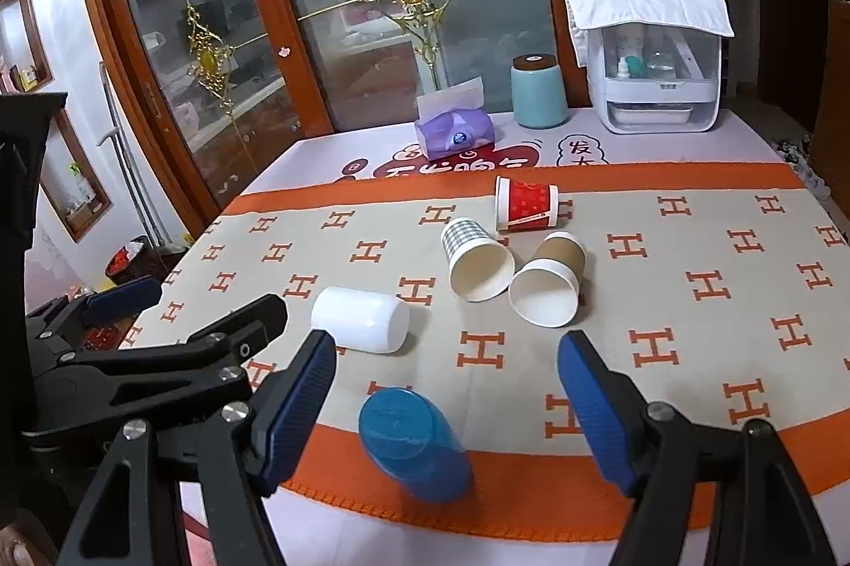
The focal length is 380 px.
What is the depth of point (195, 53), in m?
0.892
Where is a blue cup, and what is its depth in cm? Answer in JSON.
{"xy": [406, 435], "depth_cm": 21.4}
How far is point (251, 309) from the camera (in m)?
0.133
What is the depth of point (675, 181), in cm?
50.5
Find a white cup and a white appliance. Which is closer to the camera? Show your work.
White cup: pixel (361, 321), depth ≈ 36.3 cm
White appliance: pixel (646, 34), depth ≈ 53.1 cm
Depths: 36.3 < 53.1
Answer: white cup
